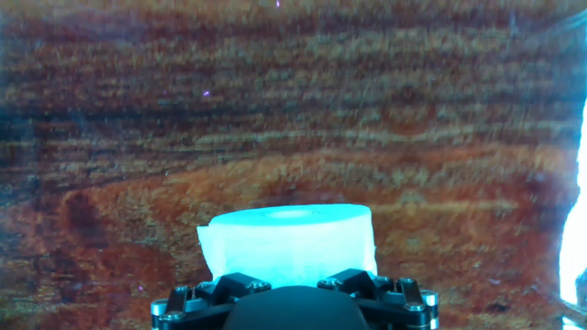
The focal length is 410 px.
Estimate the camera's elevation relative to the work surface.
The camera is 371 millimetres above the work surface.
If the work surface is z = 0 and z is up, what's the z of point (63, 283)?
Measured up from the work surface, point (63, 283) is at 0 millimetres.
